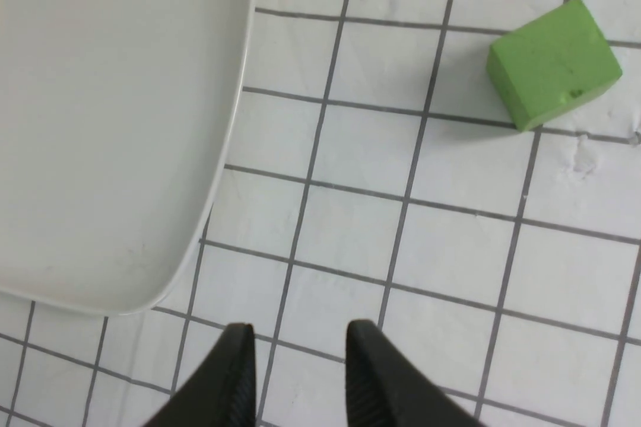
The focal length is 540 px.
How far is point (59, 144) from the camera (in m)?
0.300
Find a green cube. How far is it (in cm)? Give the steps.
Pixel: (553, 67)
Edge pixels: (529, 23), (573, 108)
Size in the image = sqrt((573 - 529)^2 + (108 - 23)^2) = 96 px
Real size ≈ 3.6 cm
Distance = focal length * real size / size in the image = 540 * 3.6 / 96 = 20.2 cm
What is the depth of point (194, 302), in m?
0.282
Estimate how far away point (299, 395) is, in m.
0.265
